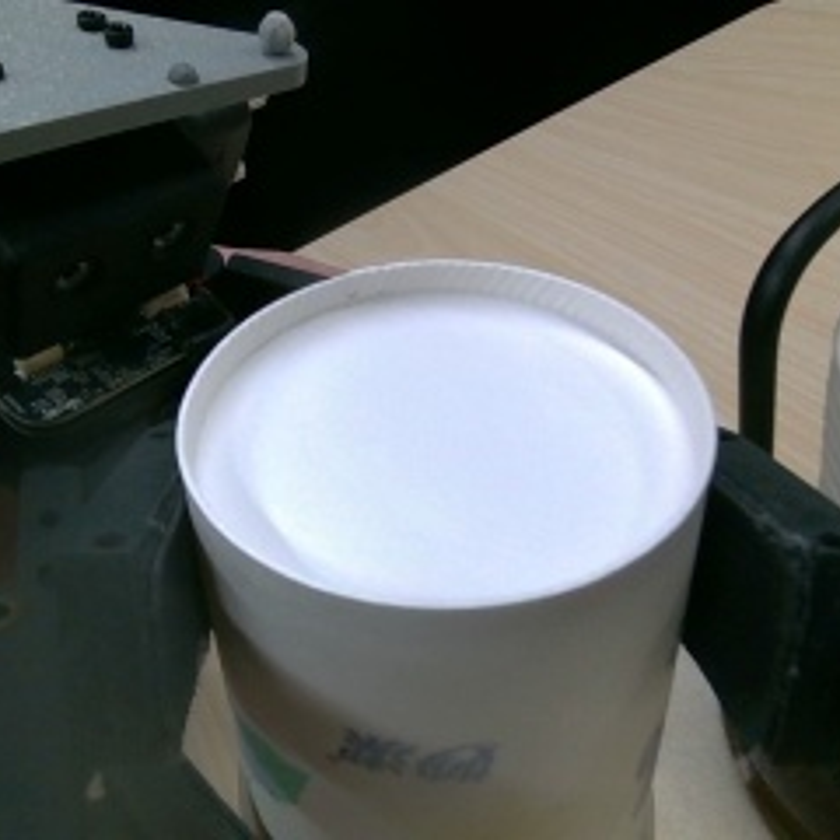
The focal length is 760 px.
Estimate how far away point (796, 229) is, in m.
0.130
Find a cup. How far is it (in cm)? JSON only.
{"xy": [446, 432], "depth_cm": 7.9}
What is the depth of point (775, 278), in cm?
12.9
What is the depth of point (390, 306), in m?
0.091
